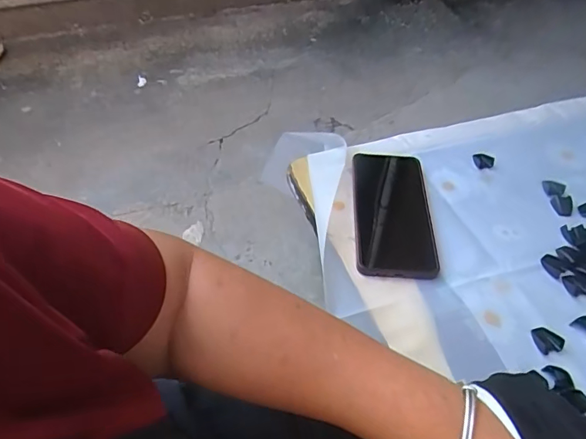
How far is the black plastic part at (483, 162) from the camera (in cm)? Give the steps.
Endpoints: (472, 160), (494, 160)
Physical size ≈ 2.6 cm
Apparent size = 494 - 472 = 22 px
Focal length ≈ 460 px
Distance = focal length * physical size / apparent size = 460 * 2.6 / 22 = 54.4 cm
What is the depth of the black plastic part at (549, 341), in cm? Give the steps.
Endpoints: (533, 340), (564, 340)
Physical size ≈ 2.7 cm
Apparent size = 564 - 533 = 31 px
Distance = focal length * physical size / apparent size = 460 * 2.7 / 31 = 40.1 cm
